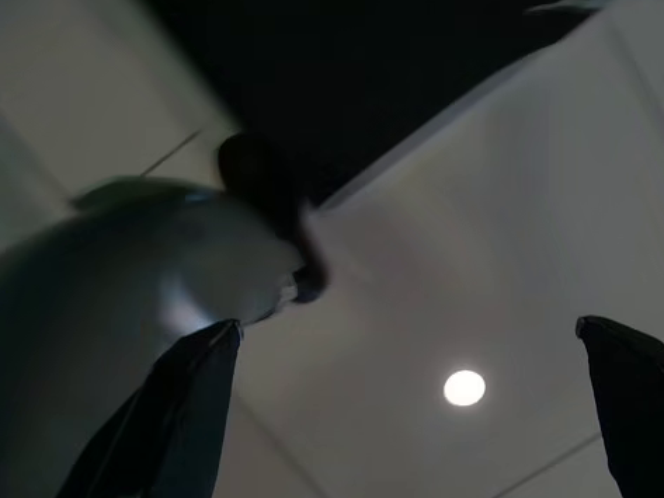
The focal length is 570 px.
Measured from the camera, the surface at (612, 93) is 58.2 centimetres away.
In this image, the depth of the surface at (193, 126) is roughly 61.4 centimetres.
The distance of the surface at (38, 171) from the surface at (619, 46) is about 63.4 centimetres.
